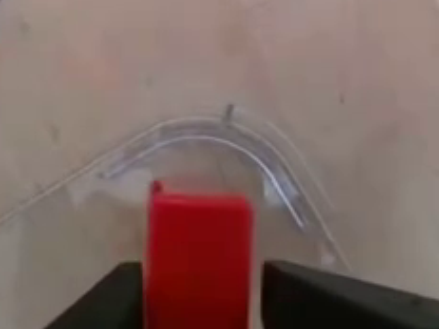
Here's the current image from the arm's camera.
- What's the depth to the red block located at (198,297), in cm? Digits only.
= 9.4
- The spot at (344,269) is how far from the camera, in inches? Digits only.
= 6.3
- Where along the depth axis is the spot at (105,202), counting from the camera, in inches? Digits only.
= 6.2
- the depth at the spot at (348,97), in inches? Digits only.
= 6.3
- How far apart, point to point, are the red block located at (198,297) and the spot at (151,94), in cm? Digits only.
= 7.8
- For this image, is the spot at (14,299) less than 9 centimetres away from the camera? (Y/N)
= N
